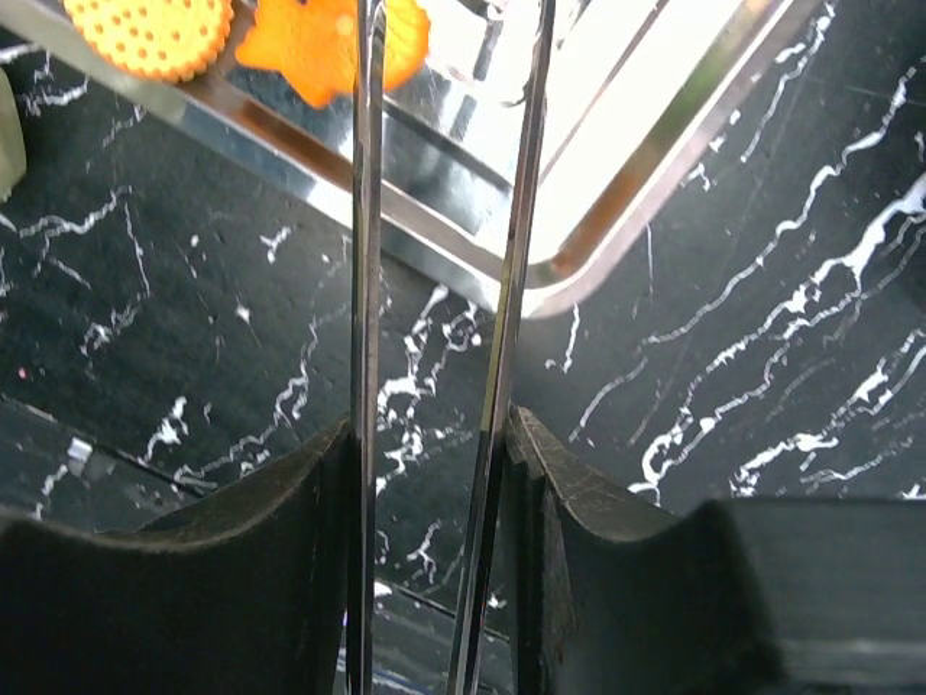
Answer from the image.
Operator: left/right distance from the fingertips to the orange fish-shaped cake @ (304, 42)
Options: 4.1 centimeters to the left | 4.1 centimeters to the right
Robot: 4.1 centimeters to the left
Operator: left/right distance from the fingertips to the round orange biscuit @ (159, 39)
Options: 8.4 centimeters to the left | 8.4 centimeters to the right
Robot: 8.4 centimeters to the left
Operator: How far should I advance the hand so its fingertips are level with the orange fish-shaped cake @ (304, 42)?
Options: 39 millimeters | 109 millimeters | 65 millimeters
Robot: 109 millimeters
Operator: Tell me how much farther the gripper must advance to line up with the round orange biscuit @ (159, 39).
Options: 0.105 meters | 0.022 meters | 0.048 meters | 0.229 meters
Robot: 0.105 meters
